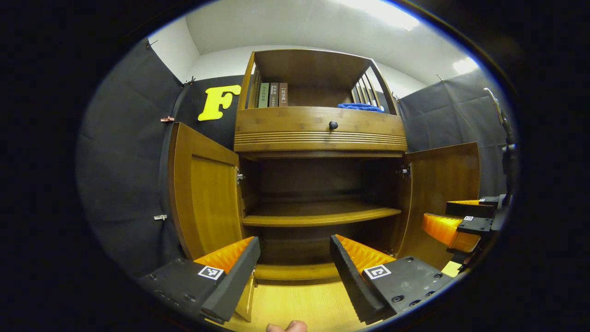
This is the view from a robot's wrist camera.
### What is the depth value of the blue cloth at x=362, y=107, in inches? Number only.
19.8

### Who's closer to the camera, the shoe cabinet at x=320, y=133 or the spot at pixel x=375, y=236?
shoe cabinet at x=320, y=133

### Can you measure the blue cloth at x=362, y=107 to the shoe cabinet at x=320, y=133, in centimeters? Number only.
27.5

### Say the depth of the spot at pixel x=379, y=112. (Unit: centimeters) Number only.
46.7

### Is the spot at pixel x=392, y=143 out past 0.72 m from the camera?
no

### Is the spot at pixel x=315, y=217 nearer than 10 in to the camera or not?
no

